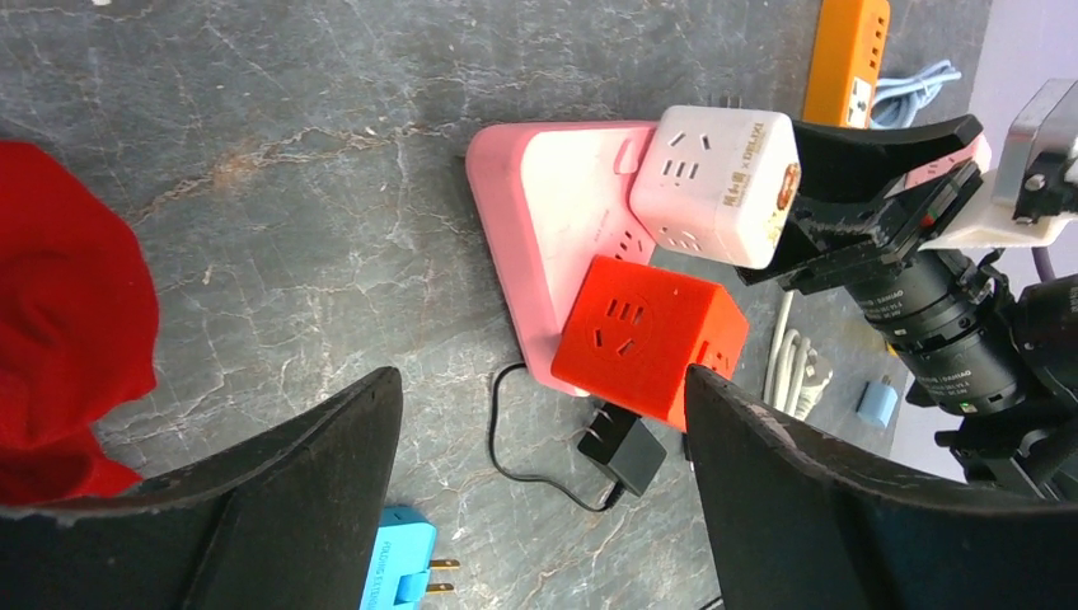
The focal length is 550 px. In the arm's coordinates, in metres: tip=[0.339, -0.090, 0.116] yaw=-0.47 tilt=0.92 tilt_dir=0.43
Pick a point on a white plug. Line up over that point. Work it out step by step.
White plug: pixel (712, 193)
Spot straight below the gripper: (378, 310)
Gap right in the picture: about 0.115 m
Gap up in the picture: about 0.047 m
Picture right, in the arm's axes = (cos(yaw), sin(yaw)) = (cos(-0.47), sin(-0.47)) = (0.892, -0.453)
Picture up, in the arm's axes = (-sin(yaw), cos(yaw)) = (0.453, 0.892)
Move = gap right * picture right + gap up * picture up = 0.115 * (0.892, -0.453) + 0.047 * (0.453, 0.892) = (0.124, -0.010) m
Goal = tip + move = (0.339, -0.090) + (0.124, -0.010) = (0.463, -0.100) m
Distance to move = sqrt(0.124^2 + (-0.010)^2) = 0.124 m
Lined up before the move (within 0.02 m)? 0.124 >= 0.02, so no
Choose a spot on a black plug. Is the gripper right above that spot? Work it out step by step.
Black plug: pixel (619, 445)
Spot straight below the gripper: (378, 310)
Gap right in the picture: about 0.128 m
Gap up in the picture: about -0.094 m
Picture right, in the arm's axes = (cos(yaw), sin(yaw)) = (cos(-0.47), sin(-0.47)) = (0.892, -0.453)
Picture up, in the arm's axes = (-sin(yaw), cos(yaw)) = (0.453, 0.892)
Move = gap right * picture right + gap up * picture up = 0.128 * (0.892, -0.453) + (-0.094) * (0.453, 0.892) = (0.072, -0.142) m
Goal = tip + move = (0.339, -0.090) + (0.072, -0.142) = (0.411, -0.232) m
Distance to move = sqrt(0.072^2 + (-0.142)^2) = 0.159 m
Lined up (within 0.02 m)? 0.159 >= 0.02, so no
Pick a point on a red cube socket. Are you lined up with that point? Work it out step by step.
Red cube socket: pixel (656, 320)
Spot straight below the gripper: (378, 310)
Gap right in the picture: about 0.082 m
Gap up in the picture: about -0.003 m
Picture right, in the arm's axes = (cos(yaw), sin(yaw)) = (cos(-0.47), sin(-0.47)) = (0.892, -0.453)
Picture up, in the arm's axes = (-sin(yaw), cos(yaw)) = (0.453, 0.892)
Move = gap right * picture right + gap up * picture up = 0.082 * (0.892, -0.453) + (-0.003) * (0.453, 0.892) = (0.072, -0.040) m
Goal = tip + move = (0.339, -0.090) + (0.072, -0.040) = (0.411, -0.130) m
Distance to move = sqrt(0.072^2 + (-0.040)^2) = 0.082 m
Lined up (within 0.02 m)? 0.082 >= 0.02, so no
